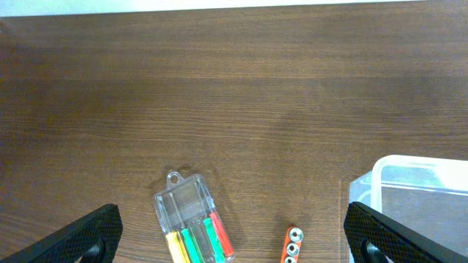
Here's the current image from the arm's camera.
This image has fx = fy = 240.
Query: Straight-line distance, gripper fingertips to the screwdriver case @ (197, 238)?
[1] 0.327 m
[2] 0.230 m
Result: 2
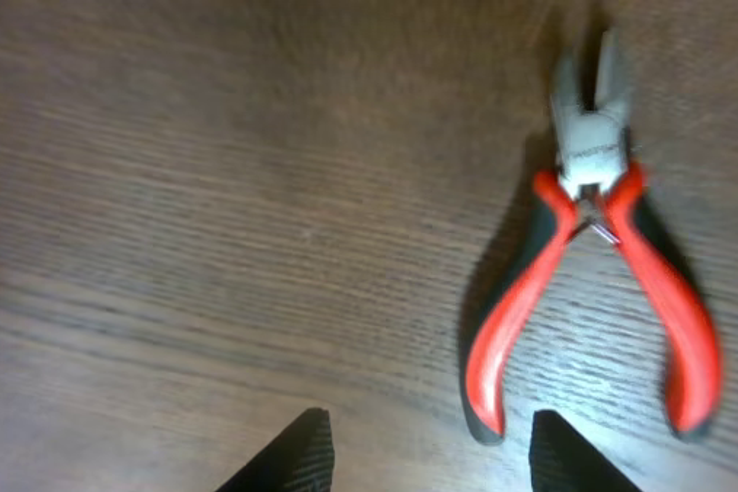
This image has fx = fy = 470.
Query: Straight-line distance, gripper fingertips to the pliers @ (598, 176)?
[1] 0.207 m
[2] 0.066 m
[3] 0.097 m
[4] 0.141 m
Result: 2
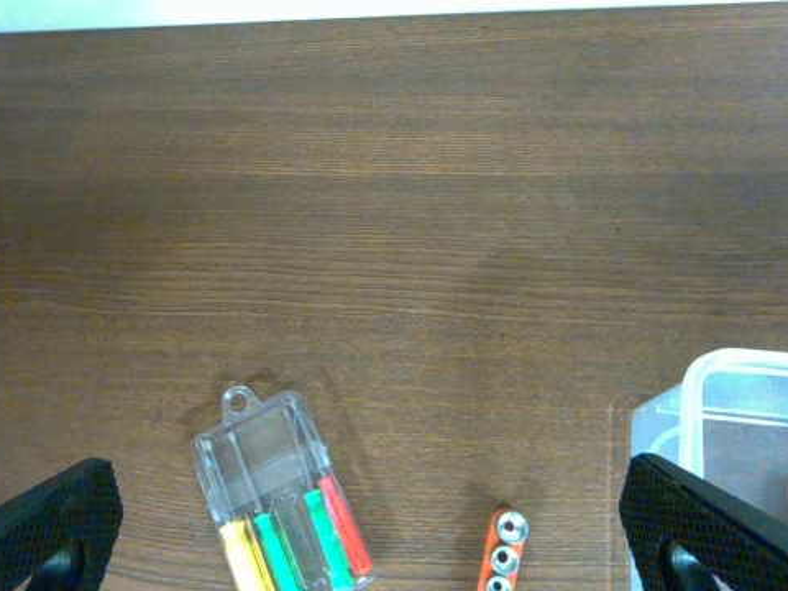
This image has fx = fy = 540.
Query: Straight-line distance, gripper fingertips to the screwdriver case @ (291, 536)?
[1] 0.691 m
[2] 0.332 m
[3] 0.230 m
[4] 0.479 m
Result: 3
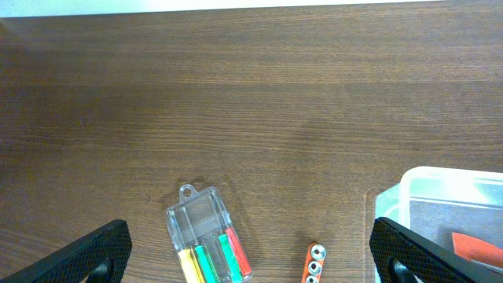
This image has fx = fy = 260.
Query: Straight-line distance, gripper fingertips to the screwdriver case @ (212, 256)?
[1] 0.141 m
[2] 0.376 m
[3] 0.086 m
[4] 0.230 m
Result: 4
